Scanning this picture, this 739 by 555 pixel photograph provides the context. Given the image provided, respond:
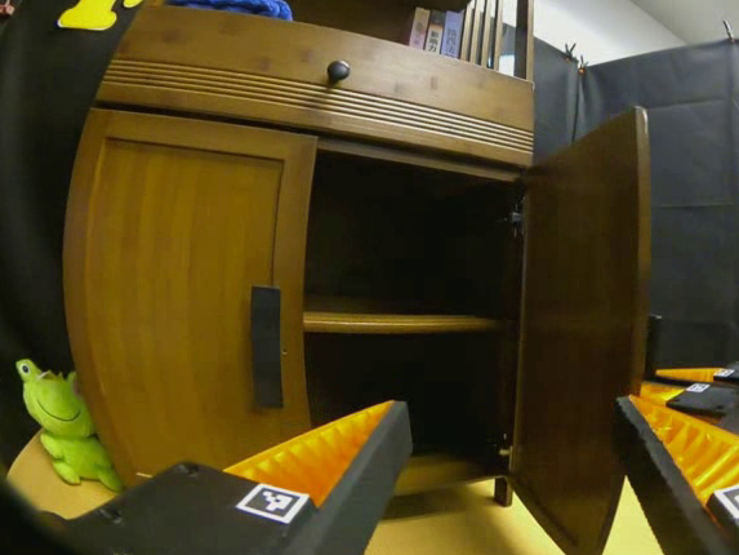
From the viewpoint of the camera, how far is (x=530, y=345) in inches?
18.53

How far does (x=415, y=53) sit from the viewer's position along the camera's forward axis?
469 mm

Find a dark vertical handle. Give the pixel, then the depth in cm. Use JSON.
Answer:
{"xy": [266, 346], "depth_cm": 43.2}

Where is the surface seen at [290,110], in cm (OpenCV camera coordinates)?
(-10.1, -20.7, 43.4)

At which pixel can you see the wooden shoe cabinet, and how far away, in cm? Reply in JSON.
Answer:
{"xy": [326, 90], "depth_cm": 44.4}

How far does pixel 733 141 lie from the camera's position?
0.76 meters

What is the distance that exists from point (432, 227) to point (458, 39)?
0.47 meters

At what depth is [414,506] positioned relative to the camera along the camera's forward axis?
24.18 inches

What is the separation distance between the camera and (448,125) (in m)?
0.48

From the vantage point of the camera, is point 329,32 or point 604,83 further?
point 604,83

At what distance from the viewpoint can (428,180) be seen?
1.912ft

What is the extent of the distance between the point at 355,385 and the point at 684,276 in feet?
3.10

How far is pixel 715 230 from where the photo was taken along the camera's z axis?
0.83m

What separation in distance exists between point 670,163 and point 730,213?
0.28 meters

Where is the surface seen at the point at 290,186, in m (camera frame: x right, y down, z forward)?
(-0.091, -0.109, 0.446)

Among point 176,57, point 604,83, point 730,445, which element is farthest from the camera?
point 604,83

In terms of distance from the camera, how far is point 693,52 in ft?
2.77

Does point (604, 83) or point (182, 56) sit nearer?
point (182, 56)

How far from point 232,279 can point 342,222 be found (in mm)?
402

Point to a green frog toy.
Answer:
[63, 426]
